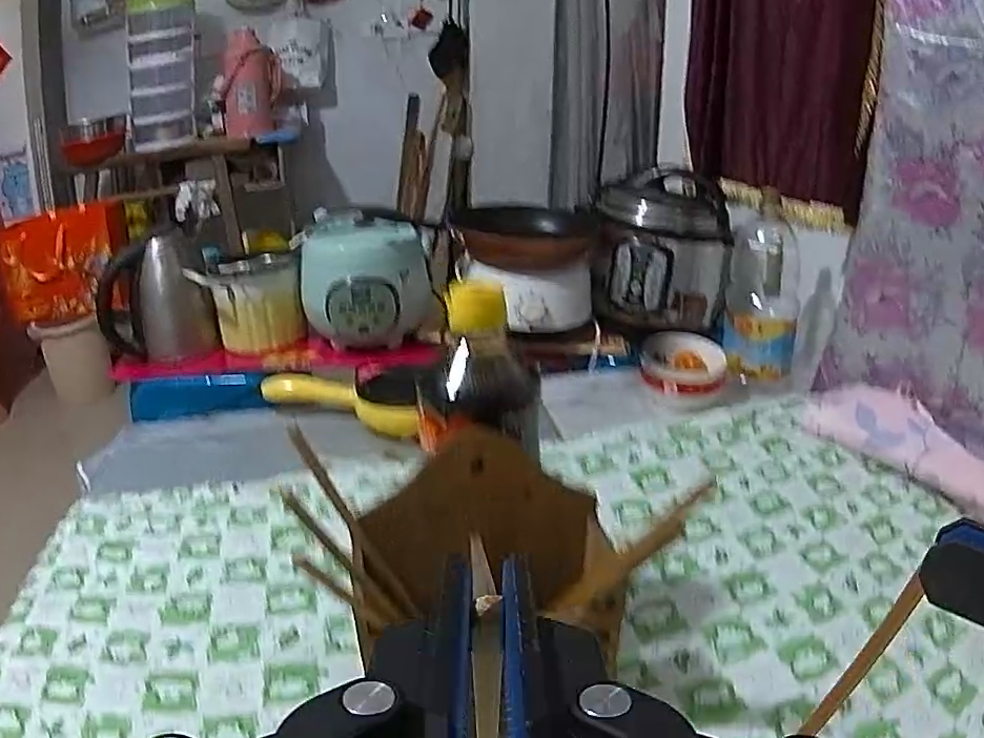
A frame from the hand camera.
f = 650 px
Q: If a cloth is pulled across the picture starting from the left edge, which gets covered first: the rice cooker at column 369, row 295 or the kettle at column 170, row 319?
A: the kettle
Q: In a left-right mirrored copy of the photo, which side of the rice cooker is the kettle on, right or left?
A: right
Q: Which half of a non-mirrored copy of this photo contains the part of the pink cloth at column 878, row 423, right or left?
A: right
Q: Where would you grab the pink cloth at column 878, row 423, its left or right side, to pull it out toward the nearest side edge of the image?
A: right
